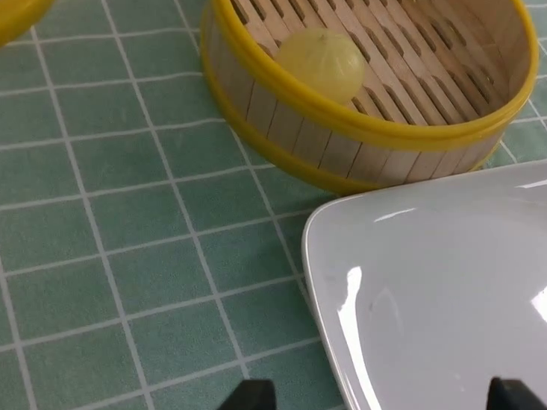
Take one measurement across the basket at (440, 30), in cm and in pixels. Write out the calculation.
Actual span ≈ 21.0 cm
Opposite edges: (207, 83), (533, 83)
Span in the image = 533 - 207 = 326 px
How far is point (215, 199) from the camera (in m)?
0.398
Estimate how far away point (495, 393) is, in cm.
11.0
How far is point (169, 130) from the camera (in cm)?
41.5
